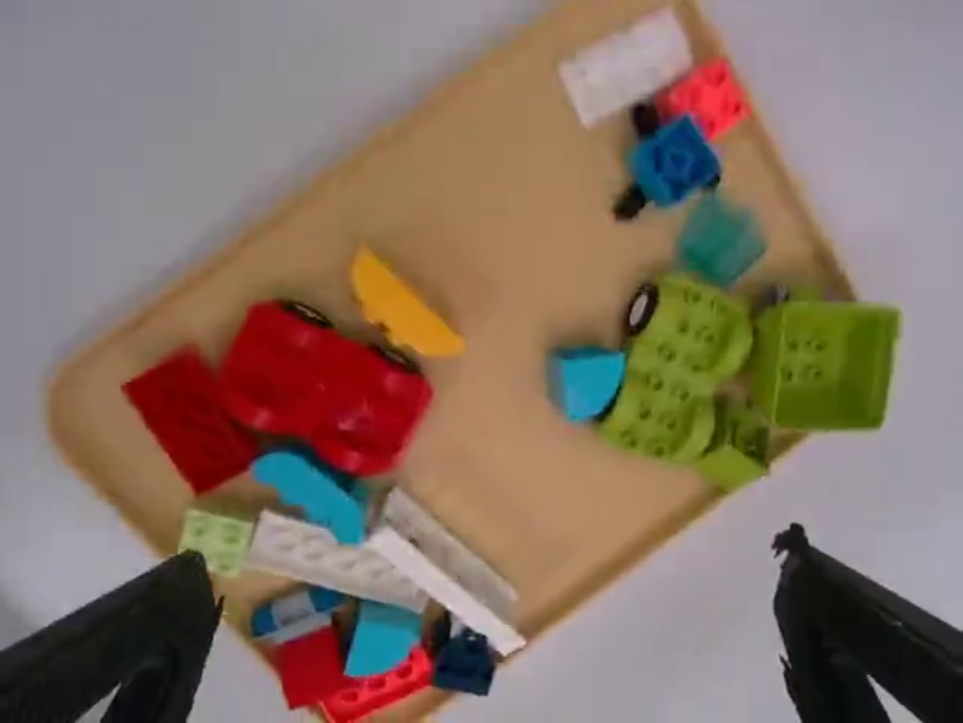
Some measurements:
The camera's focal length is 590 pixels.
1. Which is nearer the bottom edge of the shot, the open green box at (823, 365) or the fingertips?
the fingertips
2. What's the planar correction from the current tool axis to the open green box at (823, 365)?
0.172 m to the right and 0.061 m down
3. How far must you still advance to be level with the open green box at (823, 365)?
0.205 m
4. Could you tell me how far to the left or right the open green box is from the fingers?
0.172 m to the right
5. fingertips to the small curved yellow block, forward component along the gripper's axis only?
0.185 m
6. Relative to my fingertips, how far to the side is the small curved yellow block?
0.043 m to the left
